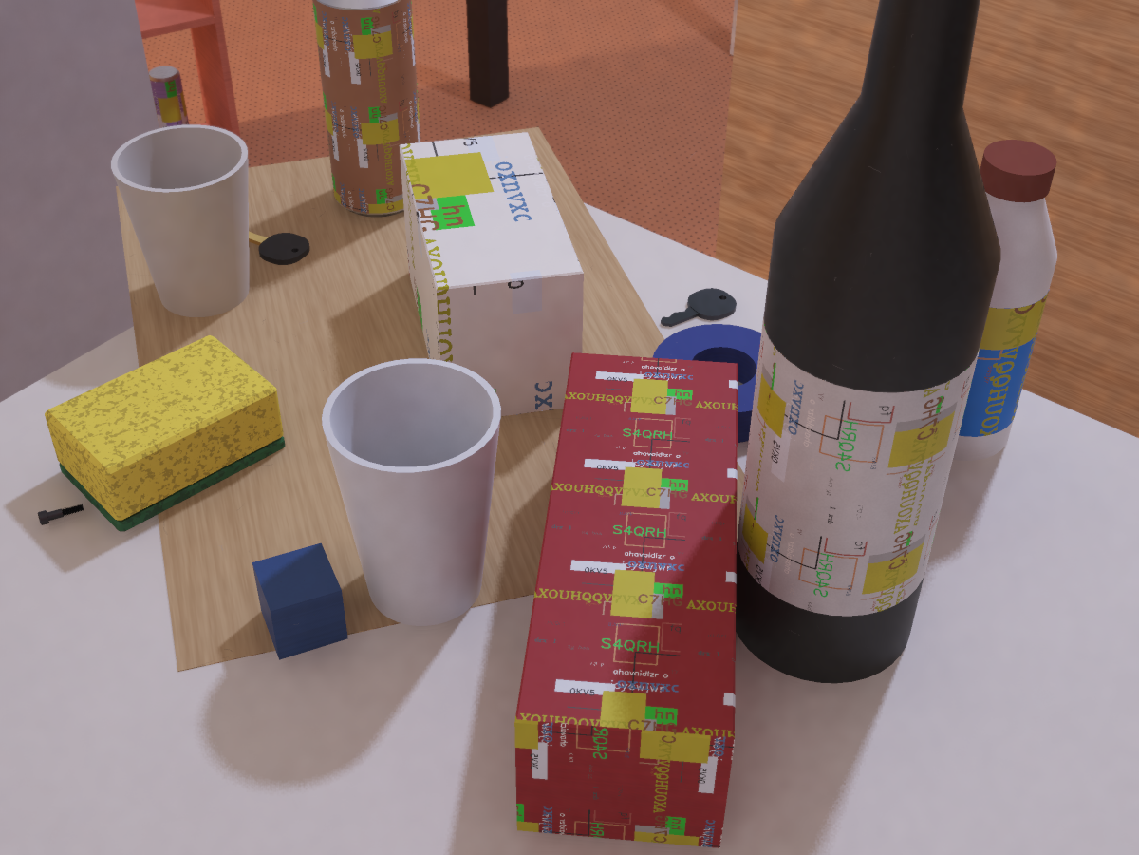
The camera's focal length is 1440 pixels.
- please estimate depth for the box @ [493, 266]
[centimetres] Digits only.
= 66.1
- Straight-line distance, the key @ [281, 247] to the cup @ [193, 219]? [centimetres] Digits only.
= 9.6
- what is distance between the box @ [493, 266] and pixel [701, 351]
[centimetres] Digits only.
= 12.0
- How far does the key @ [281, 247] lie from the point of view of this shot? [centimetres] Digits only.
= 81.0
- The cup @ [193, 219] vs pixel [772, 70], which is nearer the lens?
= cup @ [193, 219]
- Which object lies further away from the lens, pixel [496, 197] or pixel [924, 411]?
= pixel [496, 197]
